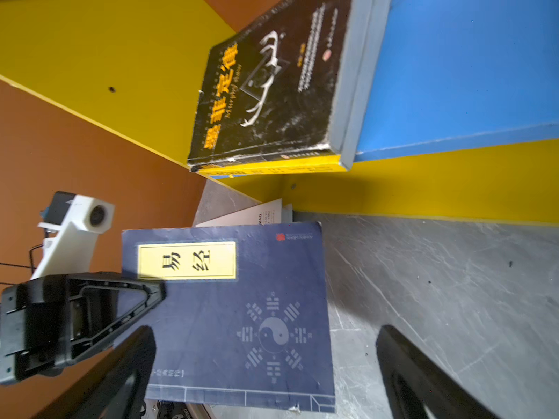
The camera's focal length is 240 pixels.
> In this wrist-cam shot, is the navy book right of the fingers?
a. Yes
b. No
b. No
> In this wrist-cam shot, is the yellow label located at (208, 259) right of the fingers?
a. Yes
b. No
b. No
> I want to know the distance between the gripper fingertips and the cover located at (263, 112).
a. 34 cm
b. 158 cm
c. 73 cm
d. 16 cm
d. 16 cm
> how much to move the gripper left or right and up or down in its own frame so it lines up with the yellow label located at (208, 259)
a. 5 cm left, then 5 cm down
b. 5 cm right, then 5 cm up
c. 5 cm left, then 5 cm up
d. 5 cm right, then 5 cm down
a. 5 cm left, then 5 cm down
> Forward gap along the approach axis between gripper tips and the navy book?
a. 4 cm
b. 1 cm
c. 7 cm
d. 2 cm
c. 7 cm
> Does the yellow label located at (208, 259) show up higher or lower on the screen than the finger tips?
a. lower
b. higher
b. higher
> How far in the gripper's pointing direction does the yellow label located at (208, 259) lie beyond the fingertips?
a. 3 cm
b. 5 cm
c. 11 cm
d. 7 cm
c. 11 cm
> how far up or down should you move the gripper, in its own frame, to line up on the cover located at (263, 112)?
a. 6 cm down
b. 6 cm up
b. 6 cm up
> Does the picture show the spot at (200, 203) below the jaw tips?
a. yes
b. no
b. no
